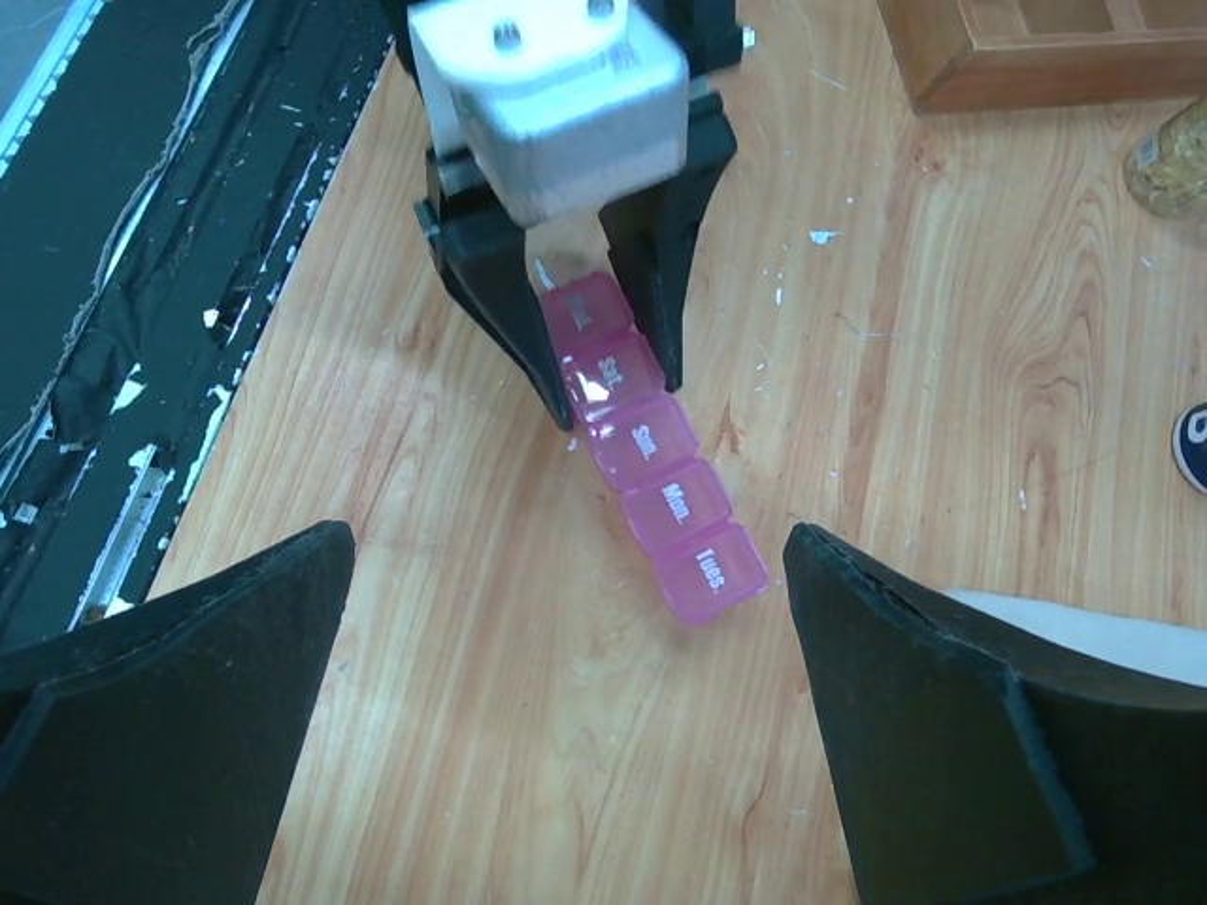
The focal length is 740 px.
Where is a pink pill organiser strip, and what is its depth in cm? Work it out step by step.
Position in the image: (644, 444)
Endpoints: (560, 286), (729, 608)
Size in the image = √((729 - 560)² + (608 - 286)²) = 364 px
Real size ≈ 14.2 cm
Depth = focal length · real size / size in the image = 740 · 14.2 / 364 = 28.9 cm
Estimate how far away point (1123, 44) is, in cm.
36.6
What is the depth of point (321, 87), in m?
0.33
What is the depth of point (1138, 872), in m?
0.06
